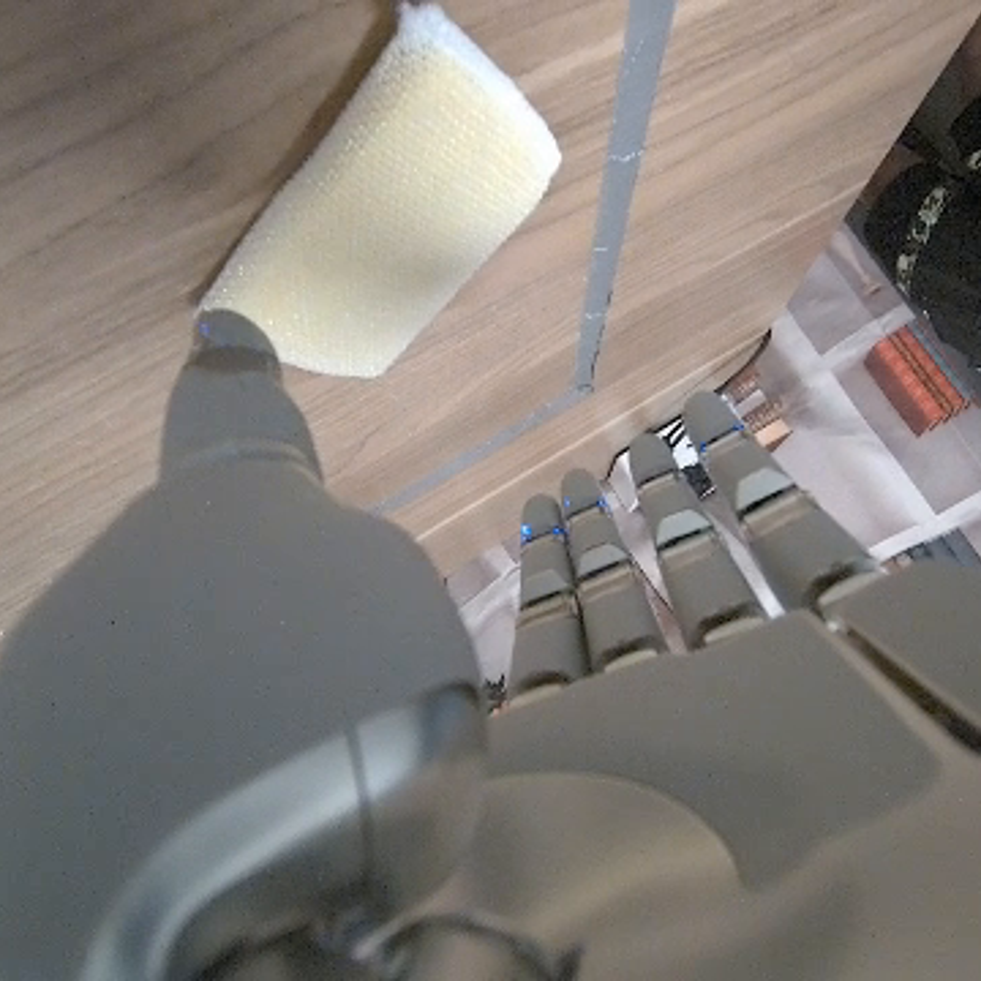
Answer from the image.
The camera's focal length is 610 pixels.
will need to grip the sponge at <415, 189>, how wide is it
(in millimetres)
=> 62 mm
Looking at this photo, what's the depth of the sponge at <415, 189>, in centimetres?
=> About 17.7 cm from the camera.
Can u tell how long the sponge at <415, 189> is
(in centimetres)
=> Best guess, 10.5 cm.
